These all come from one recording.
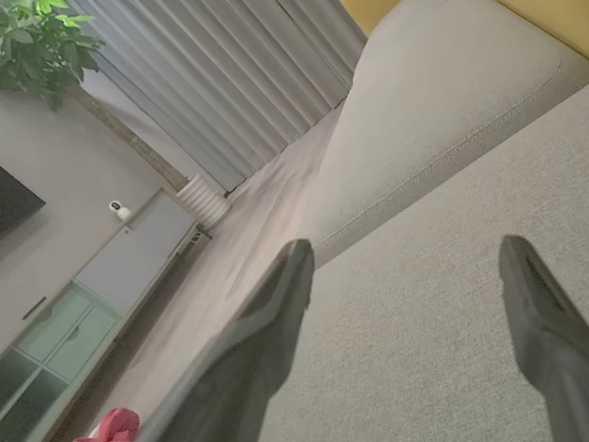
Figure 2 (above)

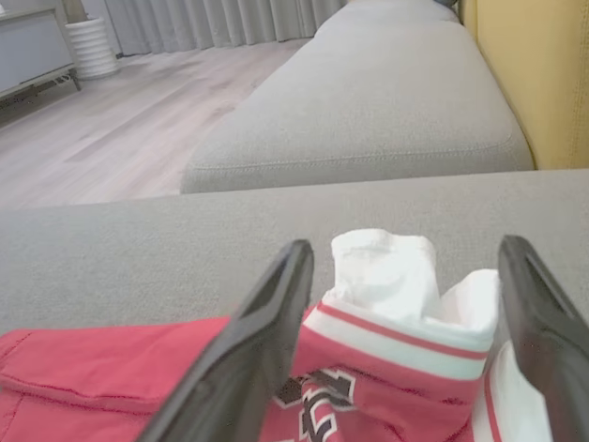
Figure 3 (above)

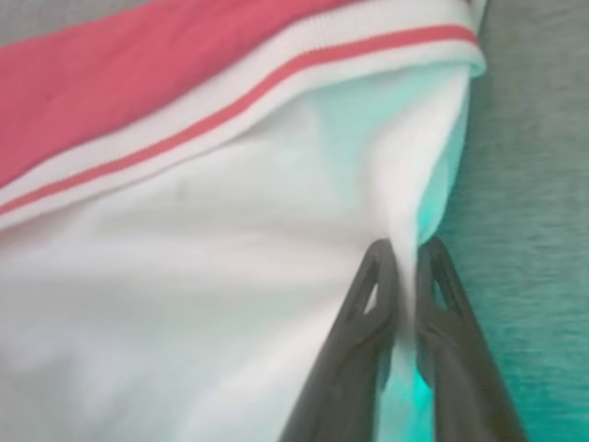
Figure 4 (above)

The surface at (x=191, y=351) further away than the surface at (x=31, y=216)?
no

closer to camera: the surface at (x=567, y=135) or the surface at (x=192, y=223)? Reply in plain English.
the surface at (x=567, y=135)

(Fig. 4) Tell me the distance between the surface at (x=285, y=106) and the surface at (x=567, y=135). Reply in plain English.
Looks like 0.07 metres.

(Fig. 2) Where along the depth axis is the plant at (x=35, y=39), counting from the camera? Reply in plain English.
The camera is 3.34 metres from the plant at (x=35, y=39).

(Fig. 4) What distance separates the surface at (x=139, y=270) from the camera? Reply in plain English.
The camera is 0.13 metres from the surface at (x=139, y=270).

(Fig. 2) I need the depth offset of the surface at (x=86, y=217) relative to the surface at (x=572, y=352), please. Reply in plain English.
Around 3.31 metres deeper.

